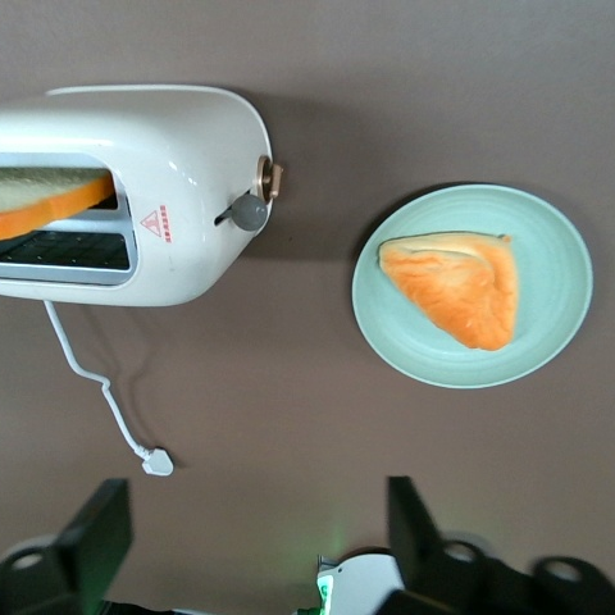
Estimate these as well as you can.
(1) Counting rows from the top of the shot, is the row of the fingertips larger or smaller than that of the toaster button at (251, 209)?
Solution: larger
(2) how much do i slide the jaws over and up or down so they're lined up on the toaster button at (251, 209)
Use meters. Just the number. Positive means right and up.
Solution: -0.018, 0.095
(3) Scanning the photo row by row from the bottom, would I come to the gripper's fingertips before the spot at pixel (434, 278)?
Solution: yes
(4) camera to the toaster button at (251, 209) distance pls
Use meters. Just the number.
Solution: 0.318
